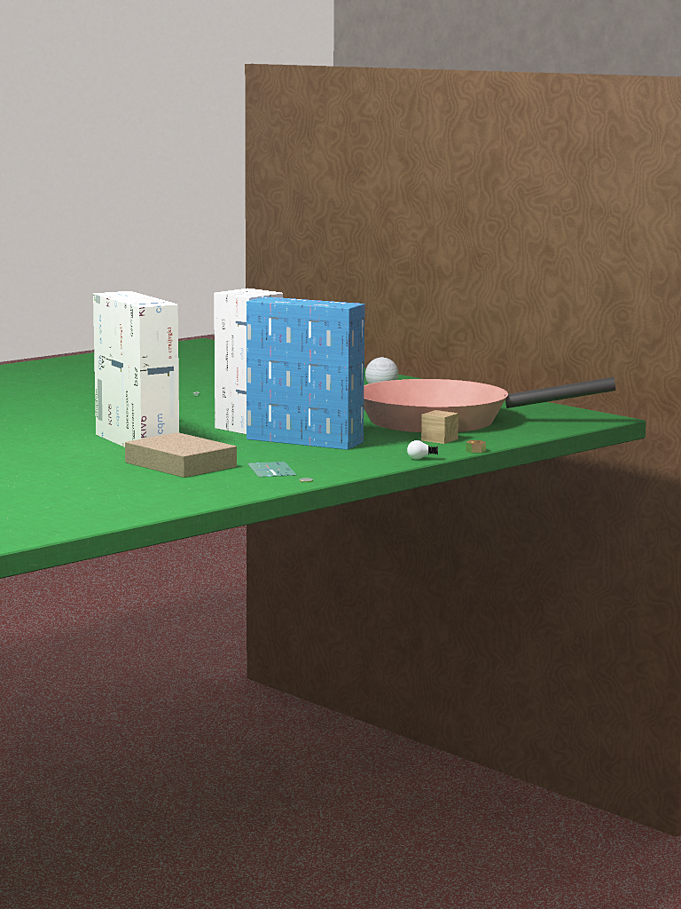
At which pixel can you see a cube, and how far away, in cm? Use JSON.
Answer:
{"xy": [440, 426], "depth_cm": 294.1}

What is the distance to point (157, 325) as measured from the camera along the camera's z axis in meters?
2.83

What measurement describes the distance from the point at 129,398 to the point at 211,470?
8.01 inches

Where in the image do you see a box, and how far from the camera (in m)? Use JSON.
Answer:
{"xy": [135, 367], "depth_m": 2.838}

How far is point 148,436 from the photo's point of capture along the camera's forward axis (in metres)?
2.85

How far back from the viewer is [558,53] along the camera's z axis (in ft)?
23.77

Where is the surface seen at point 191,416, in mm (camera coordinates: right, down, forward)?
(-237, -60, 3130)

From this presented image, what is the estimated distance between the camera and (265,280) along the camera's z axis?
12.893 feet

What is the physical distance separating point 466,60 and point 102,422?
5004mm

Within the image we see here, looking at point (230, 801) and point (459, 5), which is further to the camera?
point (459, 5)

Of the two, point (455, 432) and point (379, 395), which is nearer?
point (455, 432)

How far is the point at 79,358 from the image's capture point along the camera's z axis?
366.5 cm

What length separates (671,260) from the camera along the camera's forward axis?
3195 mm

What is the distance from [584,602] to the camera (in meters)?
3.44

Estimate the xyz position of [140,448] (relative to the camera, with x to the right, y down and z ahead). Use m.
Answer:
(-0.280, -0.008, 2.770)

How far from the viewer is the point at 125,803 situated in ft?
11.43

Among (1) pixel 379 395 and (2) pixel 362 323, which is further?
(1) pixel 379 395

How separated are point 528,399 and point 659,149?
471 mm

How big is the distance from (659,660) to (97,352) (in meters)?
1.10
